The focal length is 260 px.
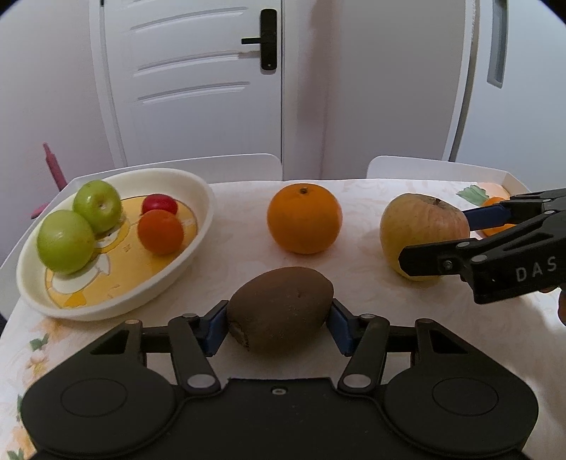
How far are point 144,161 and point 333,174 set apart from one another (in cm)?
88.3

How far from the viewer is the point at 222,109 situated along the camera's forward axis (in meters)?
1.004

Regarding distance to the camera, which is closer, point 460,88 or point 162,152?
point 460,88

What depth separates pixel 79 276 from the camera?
18.0 centimetres

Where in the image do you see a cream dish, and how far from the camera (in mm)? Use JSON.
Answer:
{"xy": [117, 301], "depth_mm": 133}

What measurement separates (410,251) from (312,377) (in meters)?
0.095

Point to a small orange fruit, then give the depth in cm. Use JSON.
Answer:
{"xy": [161, 232], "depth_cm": 18.7}

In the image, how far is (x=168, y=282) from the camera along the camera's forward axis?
16.7 centimetres

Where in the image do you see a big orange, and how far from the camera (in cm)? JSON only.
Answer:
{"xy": [304, 218], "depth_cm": 18.9}

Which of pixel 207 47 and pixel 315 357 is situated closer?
pixel 315 357

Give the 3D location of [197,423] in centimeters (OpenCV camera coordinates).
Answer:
(-1.8, 3.9, 4.6)

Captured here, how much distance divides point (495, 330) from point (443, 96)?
381mm

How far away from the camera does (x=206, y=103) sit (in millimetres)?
975

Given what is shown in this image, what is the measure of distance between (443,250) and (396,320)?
0.211ft

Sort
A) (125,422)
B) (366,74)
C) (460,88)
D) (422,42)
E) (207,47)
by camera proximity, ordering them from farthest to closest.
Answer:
(207,47) → (366,74) → (422,42) → (460,88) → (125,422)

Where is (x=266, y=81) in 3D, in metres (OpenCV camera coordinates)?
(-0.049, -0.676, 0.942)

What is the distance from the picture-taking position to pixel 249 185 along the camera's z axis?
0.292 m

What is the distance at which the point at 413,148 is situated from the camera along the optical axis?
0.460 meters

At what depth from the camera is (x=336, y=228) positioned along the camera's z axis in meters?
0.200

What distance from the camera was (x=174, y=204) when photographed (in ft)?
0.768

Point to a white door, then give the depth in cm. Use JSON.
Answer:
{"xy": [198, 81], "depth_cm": 90.9}

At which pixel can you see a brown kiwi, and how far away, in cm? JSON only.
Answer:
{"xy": [279, 310], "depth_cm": 12.4}
